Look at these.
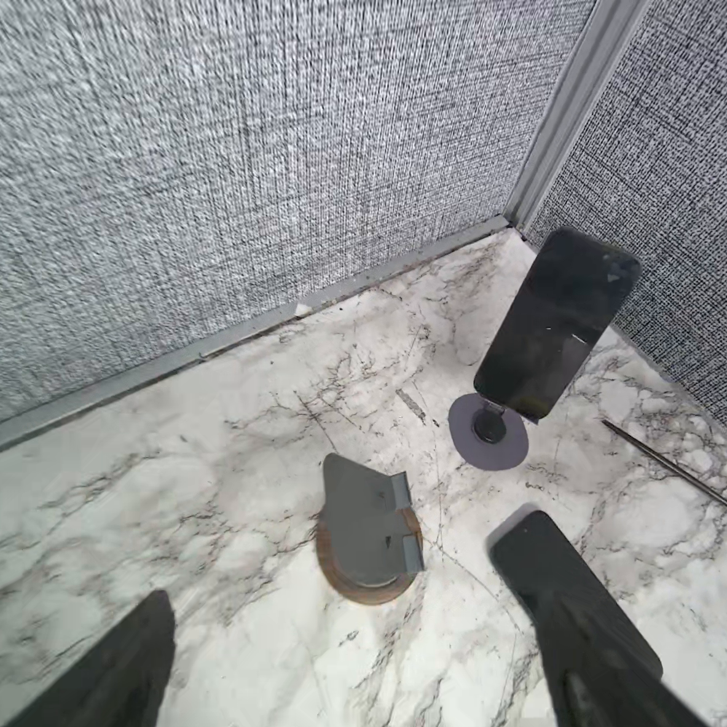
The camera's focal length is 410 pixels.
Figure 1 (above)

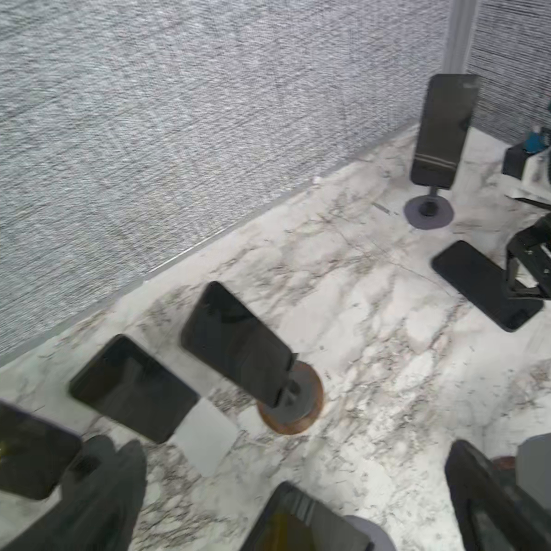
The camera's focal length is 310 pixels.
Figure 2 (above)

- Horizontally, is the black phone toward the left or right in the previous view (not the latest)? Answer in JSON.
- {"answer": "right"}
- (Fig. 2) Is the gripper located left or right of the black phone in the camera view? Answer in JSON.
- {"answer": "right"}
